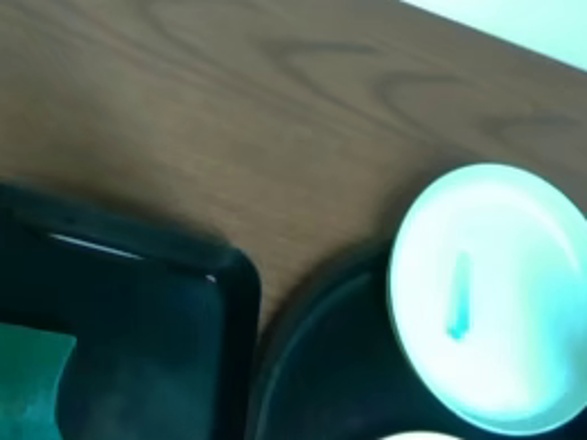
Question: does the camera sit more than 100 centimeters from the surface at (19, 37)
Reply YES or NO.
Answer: NO

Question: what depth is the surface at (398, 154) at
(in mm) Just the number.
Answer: 590

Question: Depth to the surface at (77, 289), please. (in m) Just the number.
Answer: 0.419

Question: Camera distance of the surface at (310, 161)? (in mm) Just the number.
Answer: 548

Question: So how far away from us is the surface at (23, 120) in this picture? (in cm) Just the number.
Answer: 45.6

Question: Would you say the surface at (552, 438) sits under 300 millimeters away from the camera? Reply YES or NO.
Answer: NO

